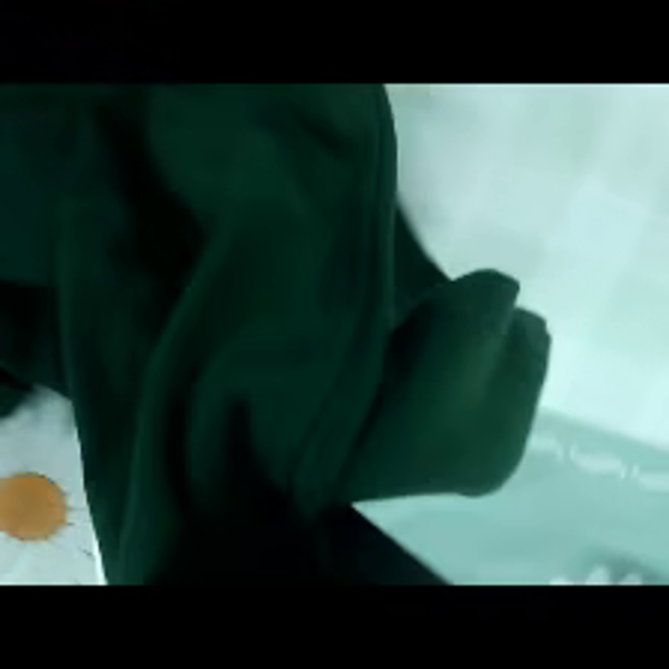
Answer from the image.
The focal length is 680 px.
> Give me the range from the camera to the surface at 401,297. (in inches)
13.1 inches.
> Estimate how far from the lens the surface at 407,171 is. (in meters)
0.331 meters.
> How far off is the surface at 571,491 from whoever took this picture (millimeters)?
367 millimeters.
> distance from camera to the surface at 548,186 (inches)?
13.1 inches.
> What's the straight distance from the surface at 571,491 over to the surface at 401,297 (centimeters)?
14.3 centimeters.
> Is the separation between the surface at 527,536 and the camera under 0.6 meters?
Yes.
